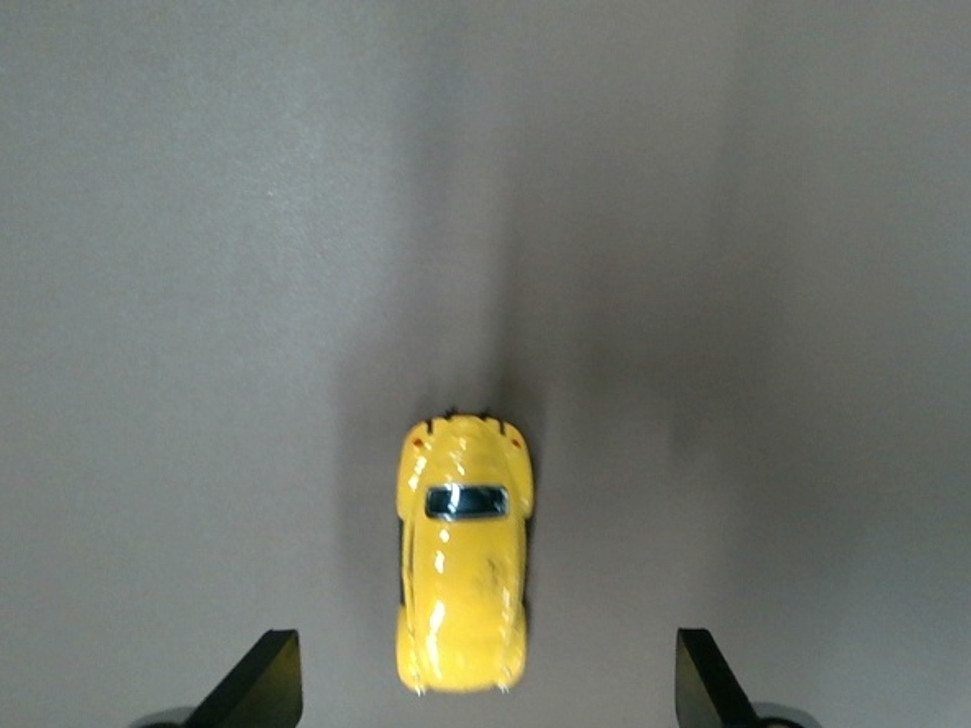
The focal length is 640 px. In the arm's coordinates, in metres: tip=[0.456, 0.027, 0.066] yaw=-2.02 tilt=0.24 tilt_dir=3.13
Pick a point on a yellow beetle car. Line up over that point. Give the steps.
Yellow beetle car: at (464, 476)
Going straight down, the gripper lands at: (484, 562)
Gap right in the image ~ -0.005 m
Gap up in the image ~ 0.028 m
Image right, in the arm's axes = (cos(yaw), sin(yaw)) = (cos(-2.02), sin(-2.02)) = (-0.434, -0.901)
Image up, in the arm's axes = (-sin(yaw), cos(yaw)) = (0.901, -0.434)
Move = gap right * image right + gap up * image up = -0.005 * (-0.434, -0.901) + 0.028 * (0.901, -0.434) = (0.027, -0.008) m
Target = tip + move = (0.456, 0.027) + (0.027, -0.008) = (0.483, 0.019) m
Length of the move = sqrt(0.027**2 + (-0.008)**2) = 0.028 m
Lined up before the move (within 0.02 m)? 0.028 >= 0.02, so no
